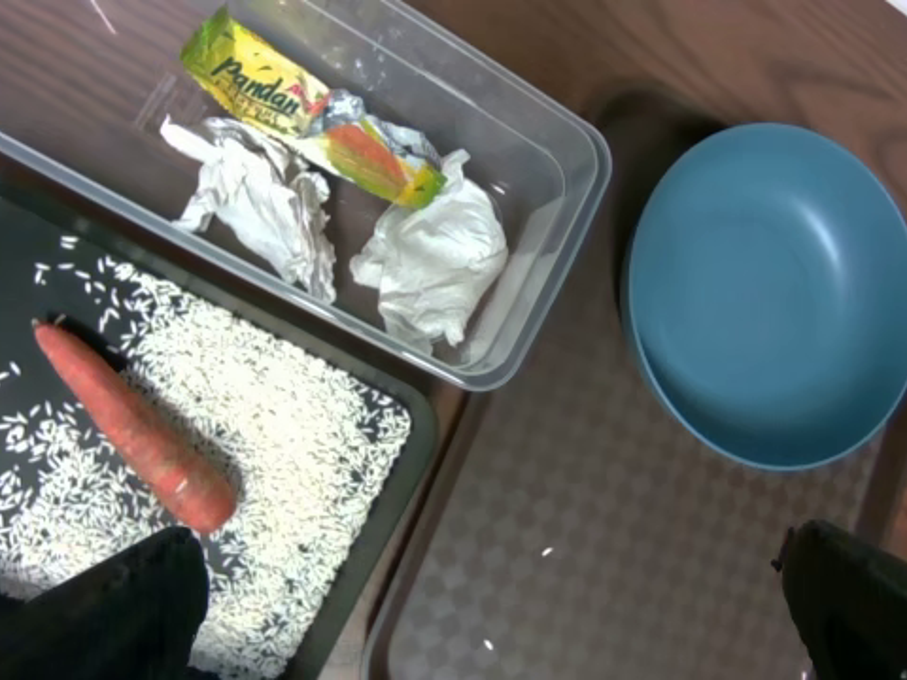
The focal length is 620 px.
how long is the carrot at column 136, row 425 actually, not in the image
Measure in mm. approximately 128 millimetres
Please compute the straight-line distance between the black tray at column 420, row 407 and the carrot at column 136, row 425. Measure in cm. approximately 14.0 centimetres
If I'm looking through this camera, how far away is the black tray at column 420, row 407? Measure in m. approximately 0.345 metres
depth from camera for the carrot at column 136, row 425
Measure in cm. approximately 29.1 centimetres
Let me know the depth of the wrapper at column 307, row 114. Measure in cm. approximately 31.4 centimetres
